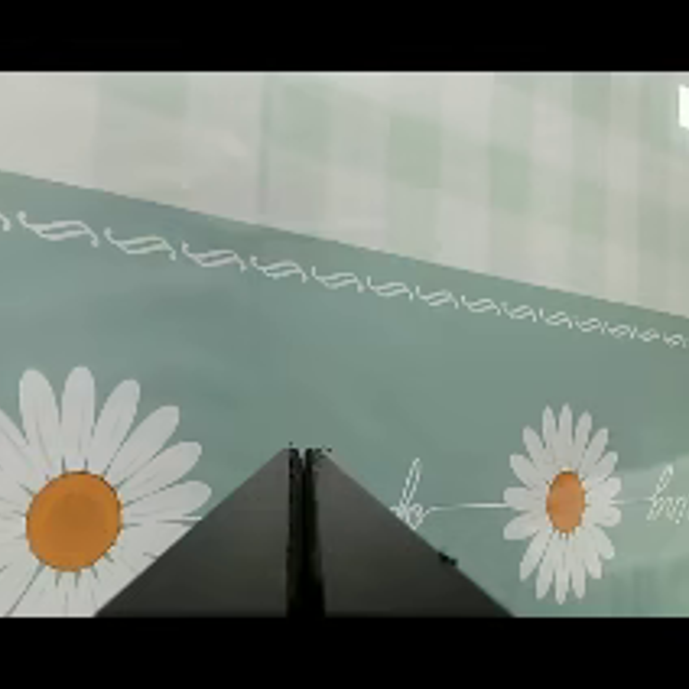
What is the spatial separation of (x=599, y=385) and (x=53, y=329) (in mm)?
357

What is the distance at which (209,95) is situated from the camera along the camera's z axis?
34.6 centimetres

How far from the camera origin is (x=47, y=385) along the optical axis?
295 millimetres

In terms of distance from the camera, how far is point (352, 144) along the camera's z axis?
39.6 centimetres

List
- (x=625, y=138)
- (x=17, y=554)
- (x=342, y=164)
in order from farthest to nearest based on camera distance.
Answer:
(x=625, y=138) → (x=342, y=164) → (x=17, y=554)

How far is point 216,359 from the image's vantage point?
0.34 metres

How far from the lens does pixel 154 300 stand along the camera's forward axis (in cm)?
32.5

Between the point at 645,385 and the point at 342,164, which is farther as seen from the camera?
the point at 645,385

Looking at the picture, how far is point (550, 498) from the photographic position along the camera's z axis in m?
0.48

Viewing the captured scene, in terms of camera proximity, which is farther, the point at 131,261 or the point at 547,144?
the point at 547,144

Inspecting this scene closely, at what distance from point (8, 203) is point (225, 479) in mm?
145

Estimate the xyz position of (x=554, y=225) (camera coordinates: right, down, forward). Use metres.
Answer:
(0.131, -0.074, 0.496)

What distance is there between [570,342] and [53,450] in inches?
12.98

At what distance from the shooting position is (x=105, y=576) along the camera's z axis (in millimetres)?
305

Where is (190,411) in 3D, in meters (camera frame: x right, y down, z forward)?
(-0.066, 0.029, 0.333)

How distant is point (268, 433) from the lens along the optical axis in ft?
1.17

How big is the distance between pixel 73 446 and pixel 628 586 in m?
0.40

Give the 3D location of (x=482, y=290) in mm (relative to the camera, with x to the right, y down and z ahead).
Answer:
(79, -31, 452)

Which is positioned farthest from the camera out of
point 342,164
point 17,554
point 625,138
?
point 625,138

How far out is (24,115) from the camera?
11.62 inches

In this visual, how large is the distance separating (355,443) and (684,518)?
1.032 ft

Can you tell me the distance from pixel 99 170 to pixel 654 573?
0.46 metres

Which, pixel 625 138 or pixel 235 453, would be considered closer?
pixel 235 453
